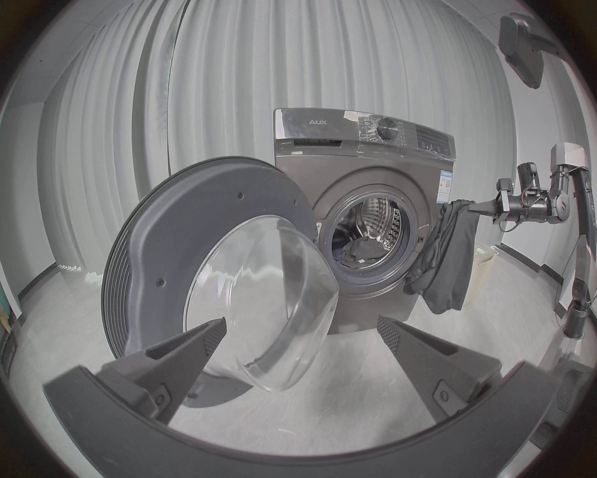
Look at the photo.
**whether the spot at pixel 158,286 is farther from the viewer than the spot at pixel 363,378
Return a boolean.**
false

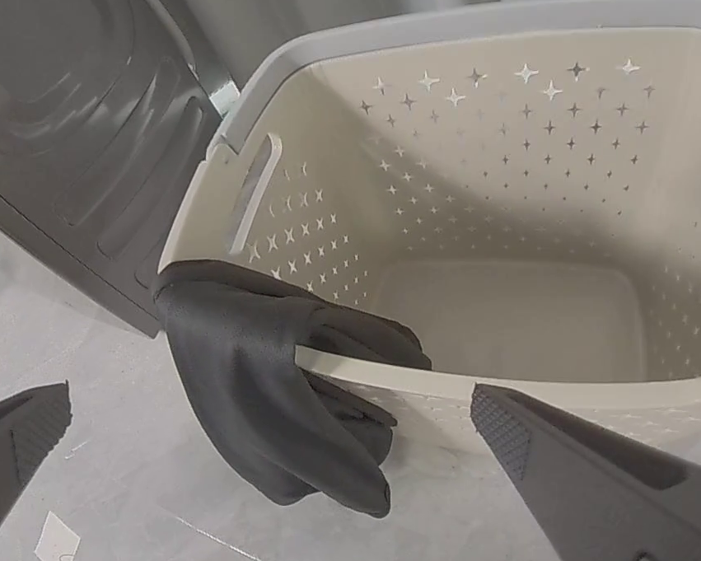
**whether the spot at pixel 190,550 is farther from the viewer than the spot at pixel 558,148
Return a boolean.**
true

